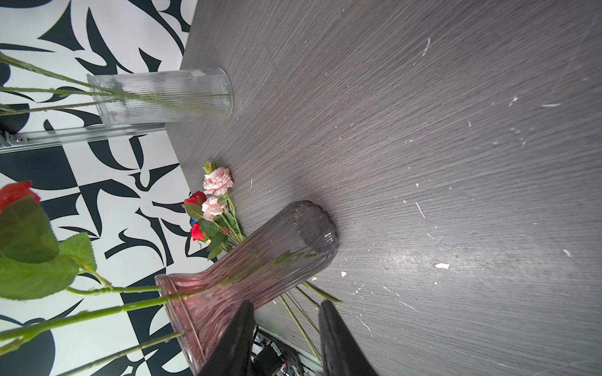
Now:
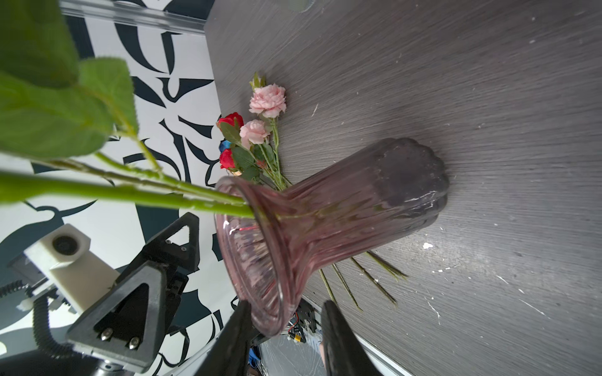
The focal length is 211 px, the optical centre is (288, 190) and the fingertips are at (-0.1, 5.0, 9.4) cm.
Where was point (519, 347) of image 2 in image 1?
[414, 339]
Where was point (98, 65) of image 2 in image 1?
[69, 241]
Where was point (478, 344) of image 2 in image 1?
[396, 345]
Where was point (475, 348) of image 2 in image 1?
[396, 349]
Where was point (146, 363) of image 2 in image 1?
out of view
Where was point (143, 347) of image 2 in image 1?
out of view
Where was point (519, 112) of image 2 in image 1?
[351, 177]
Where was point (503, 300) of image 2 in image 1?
[393, 304]
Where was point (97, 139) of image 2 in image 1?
[69, 279]
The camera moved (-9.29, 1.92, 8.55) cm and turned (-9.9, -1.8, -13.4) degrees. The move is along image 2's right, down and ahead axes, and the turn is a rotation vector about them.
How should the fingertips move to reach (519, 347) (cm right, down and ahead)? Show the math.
In image 1: (414, 339)
Lens distortion: small
Corrected for the turn = (414, 339) rotated by (9.9, 1.8, 13.4) degrees = (378, 314)
Parallax in x = 378 - 519 = -141 px
Pixels from centre = 378 - 288 = 90 px
Depth = (focal length × move right - pixels from centre × move ahead) / parallax = (211 × (-9.29) - 90 × 8.55) / (-141) = (-1960.19 - 769.5) / (-141) = -2729.69 / (-141) = 19.4 cm
Right of the camera ≈ 21.4 cm
Down from the camera ≈ 13.5 cm
Offset = (right, down, depth) - fingertips = (21.4, 13.5, 19.4) - (-0.1, 5.0, 9.4) = (21.5, 8.5, 10.0) cm
Would the fingertips close on that exact spot? no
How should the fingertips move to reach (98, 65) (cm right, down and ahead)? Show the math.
In image 1: (69, 241)
Lens distortion: small, but non-square pixels can throw off triangulation
Depth ≈ 9.4 cm
Right of the camera ≈ -8.5 cm
Down from the camera ≈ -5.3 cm
Offset = (right, down, depth) - fingertips = (-8.5, -5.3, 9.4) - (-0.1, 5.0, 9.4) = (-8.4, -10.3, 0.0) cm
Would the fingertips close on that exact spot? no
